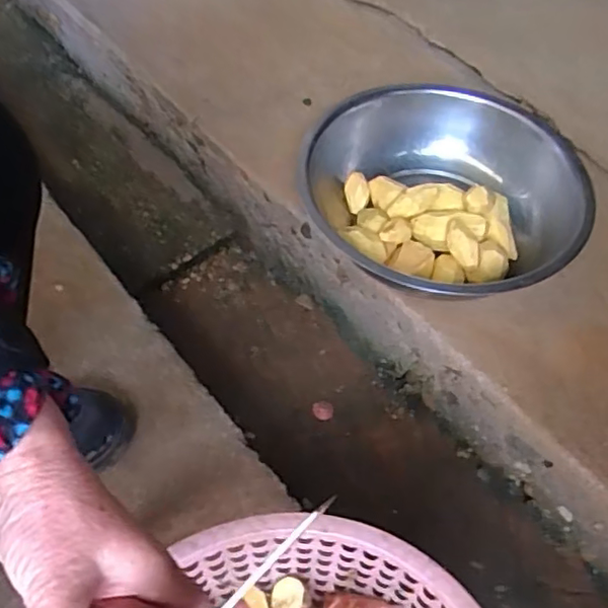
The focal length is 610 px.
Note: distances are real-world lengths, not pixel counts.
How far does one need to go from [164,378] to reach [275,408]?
0.582 feet

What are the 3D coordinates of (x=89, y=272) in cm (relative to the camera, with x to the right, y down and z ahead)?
(-27.2, -4.1, 82.1)

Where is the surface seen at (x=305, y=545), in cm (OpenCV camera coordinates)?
(0.3, 21.1, 53.2)

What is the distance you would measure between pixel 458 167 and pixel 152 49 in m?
0.551

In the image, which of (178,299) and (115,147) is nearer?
(178,299)

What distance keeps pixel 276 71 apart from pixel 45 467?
2.957 ft

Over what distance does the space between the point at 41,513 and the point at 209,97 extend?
857mm

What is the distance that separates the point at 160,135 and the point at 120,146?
84mm

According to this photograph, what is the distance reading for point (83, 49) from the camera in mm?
1188

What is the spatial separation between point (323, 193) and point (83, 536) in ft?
2.190

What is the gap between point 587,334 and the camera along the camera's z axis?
75.0 cm

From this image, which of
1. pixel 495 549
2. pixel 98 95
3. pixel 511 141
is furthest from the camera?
pixel 98 95

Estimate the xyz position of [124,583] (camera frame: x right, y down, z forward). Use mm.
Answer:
(-75, 119, 269)

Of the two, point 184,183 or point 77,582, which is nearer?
point 77,582

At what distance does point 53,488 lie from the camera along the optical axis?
26.7 centimetres

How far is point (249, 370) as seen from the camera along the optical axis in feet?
2.933

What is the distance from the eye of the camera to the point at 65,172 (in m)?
1.113

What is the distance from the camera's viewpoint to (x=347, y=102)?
85.3 cm

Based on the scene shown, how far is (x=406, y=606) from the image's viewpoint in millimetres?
528

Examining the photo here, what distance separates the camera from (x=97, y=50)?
1.150m

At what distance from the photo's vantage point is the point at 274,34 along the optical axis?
1.088m

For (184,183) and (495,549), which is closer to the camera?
(495,549)

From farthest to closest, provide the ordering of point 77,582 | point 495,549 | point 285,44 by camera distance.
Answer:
point 285,44, point 495,549, point 77,582
